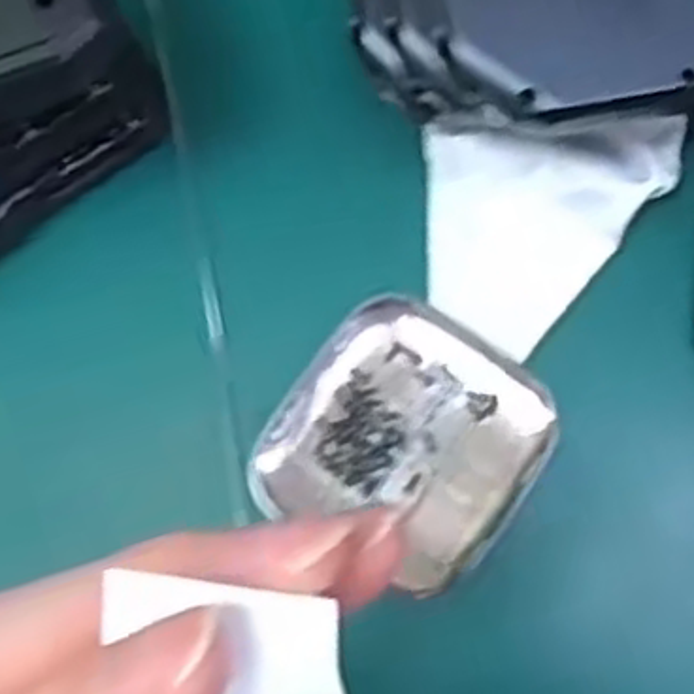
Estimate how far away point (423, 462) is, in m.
0.34
